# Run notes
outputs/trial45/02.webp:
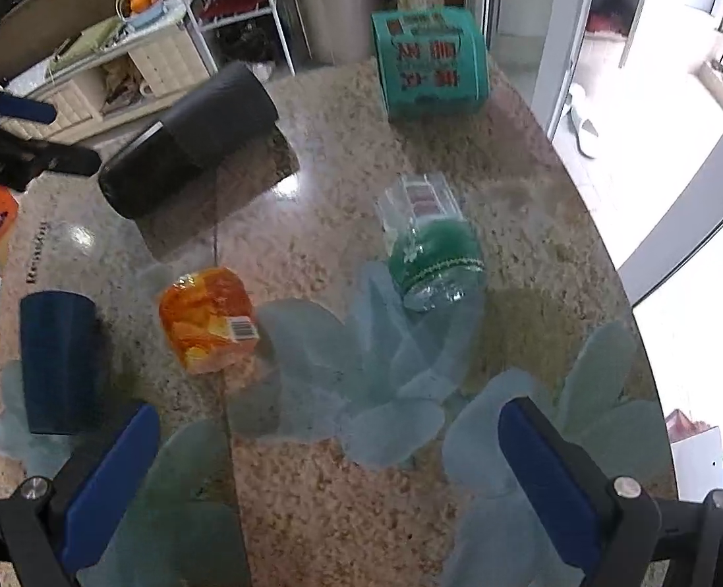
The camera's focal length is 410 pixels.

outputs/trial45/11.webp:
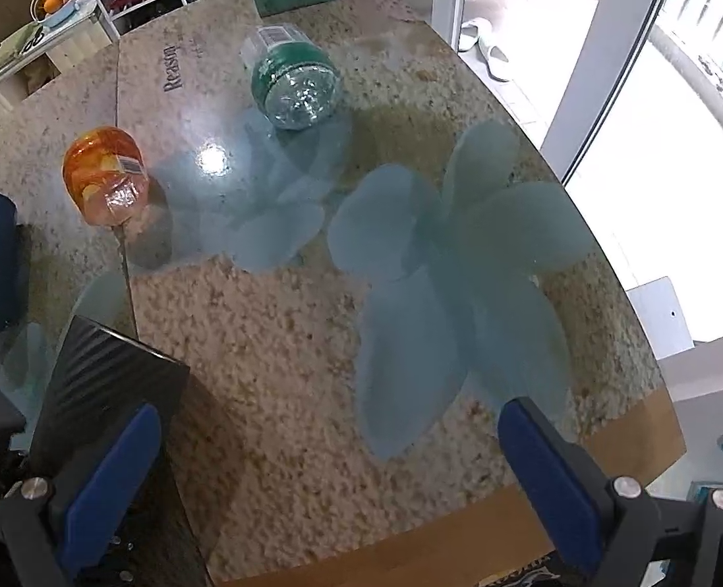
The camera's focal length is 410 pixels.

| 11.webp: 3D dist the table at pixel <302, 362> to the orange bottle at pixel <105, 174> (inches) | 7.4 |
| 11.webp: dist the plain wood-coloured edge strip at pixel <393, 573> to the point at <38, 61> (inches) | 84.0 |
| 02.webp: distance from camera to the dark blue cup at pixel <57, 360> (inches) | 9.8 |
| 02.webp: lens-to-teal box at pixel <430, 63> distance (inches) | 11.3 |
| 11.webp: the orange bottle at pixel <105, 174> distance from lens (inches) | 9.1 |
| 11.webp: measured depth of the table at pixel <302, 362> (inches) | 9.4 |
